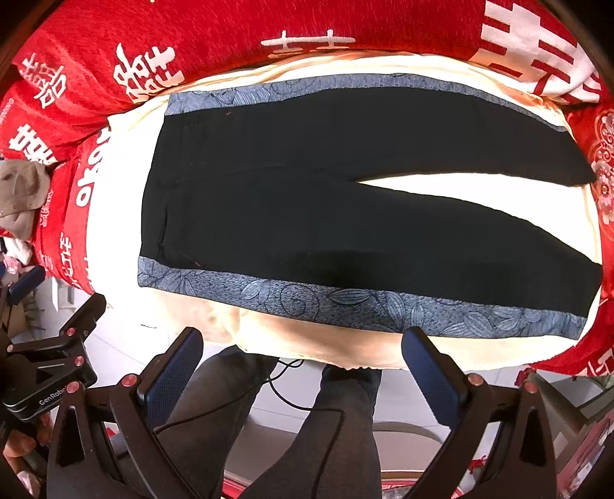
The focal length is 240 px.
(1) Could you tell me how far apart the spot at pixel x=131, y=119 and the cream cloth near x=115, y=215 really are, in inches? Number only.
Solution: 10.0
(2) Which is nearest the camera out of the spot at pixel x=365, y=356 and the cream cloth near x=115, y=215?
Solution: spot at pixel x=365, y=356
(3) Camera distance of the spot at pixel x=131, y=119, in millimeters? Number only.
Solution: 392
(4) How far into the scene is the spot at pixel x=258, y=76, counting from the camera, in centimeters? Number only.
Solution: 32.9
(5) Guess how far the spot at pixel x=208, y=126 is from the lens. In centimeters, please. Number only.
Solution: 32.7
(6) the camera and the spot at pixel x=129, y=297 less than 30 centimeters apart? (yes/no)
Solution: No
